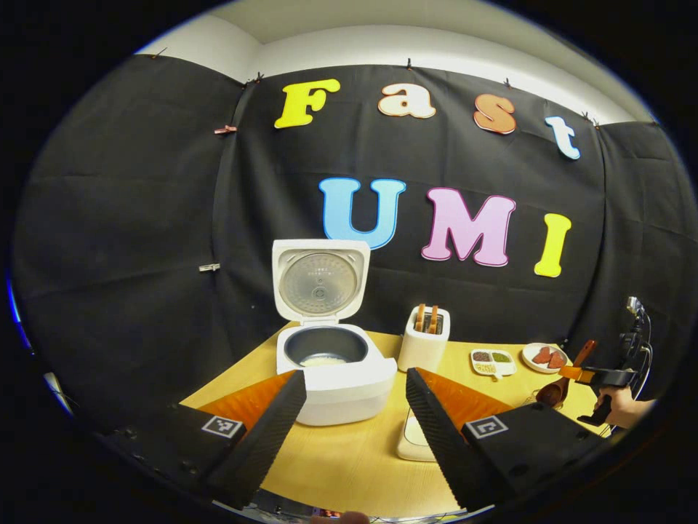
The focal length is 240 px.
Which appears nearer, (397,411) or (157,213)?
(397,411)

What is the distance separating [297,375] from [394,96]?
41.82 inches

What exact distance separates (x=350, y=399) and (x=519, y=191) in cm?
95.0

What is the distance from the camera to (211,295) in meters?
0.935

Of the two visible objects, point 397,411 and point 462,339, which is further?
point 462,339

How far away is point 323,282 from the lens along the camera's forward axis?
595 mm

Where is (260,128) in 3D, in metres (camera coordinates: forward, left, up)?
(0.850, 0.408, 0.698)

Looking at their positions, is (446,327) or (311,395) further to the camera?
(446,327)

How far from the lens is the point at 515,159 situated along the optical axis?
2.149 feet

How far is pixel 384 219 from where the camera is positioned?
0.843 meters

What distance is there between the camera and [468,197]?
29.40 inches

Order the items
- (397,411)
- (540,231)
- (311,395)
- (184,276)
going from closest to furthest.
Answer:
(311,395) → (397,411) → (540,231) → (184,276)

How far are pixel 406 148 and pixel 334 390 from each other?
88.8 cm

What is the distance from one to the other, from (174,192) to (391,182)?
0.858 meters

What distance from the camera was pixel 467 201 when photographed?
2.466ft

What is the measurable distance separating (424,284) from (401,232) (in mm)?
245

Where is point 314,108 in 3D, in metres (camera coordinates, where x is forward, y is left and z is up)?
(0.790, 0.151, 0.749)

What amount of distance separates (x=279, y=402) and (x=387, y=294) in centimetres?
82.7

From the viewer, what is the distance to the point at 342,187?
851 mm

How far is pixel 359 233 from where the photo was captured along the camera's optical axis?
0.875m

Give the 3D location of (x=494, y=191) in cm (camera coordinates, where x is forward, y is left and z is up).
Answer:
(71.3, -54.6, 30.2)

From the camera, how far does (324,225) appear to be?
2.947ft

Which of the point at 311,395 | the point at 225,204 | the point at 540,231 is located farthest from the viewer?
the point at 225,204
